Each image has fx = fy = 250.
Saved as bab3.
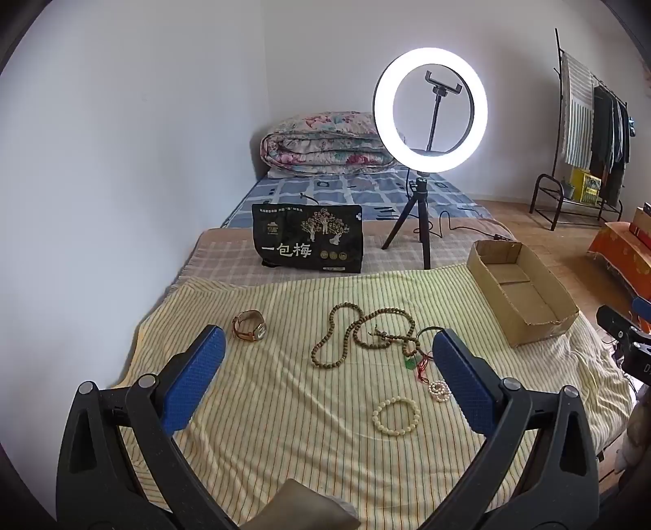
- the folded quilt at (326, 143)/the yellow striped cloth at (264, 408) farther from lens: the folded quilt
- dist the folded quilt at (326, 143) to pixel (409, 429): 120.8 cm
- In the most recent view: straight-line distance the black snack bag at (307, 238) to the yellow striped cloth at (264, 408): 33.7 cm
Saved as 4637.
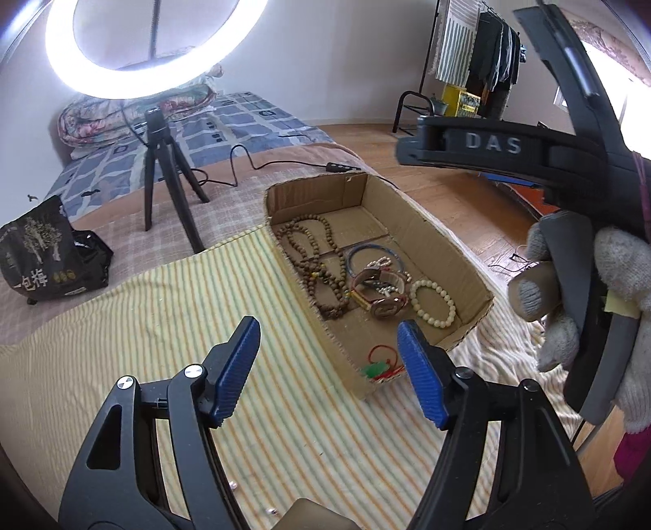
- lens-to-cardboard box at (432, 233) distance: 28.5 cm
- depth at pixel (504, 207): 118.3 cm
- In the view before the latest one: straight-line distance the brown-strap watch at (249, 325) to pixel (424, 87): 180.2 cm
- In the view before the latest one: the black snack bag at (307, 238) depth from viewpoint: 51.8 cm
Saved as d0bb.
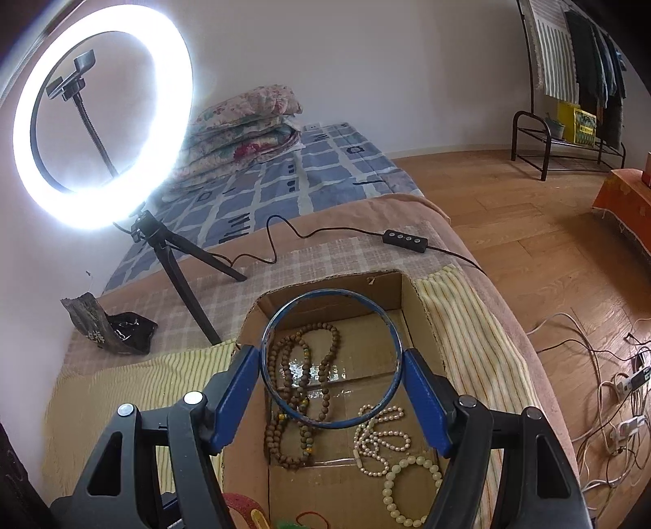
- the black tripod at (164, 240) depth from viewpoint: 26.1 cm
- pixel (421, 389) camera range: 8.4 cm
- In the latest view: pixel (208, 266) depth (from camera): 45.0 cm
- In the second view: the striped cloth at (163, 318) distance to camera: 22.9 cm
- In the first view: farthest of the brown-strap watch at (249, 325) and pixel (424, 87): pixel (424, 87)
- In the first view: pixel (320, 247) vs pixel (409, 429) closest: pixel (409, 429)
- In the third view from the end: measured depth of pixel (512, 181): 167.3 cm
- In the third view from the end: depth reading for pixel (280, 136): 110.9 cm
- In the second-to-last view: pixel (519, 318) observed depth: 27.1 cm
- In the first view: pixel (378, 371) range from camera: 32.8 cm
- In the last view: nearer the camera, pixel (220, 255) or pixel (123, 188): pixel (123, 188)
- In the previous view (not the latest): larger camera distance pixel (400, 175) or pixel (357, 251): pixel (400, 175)
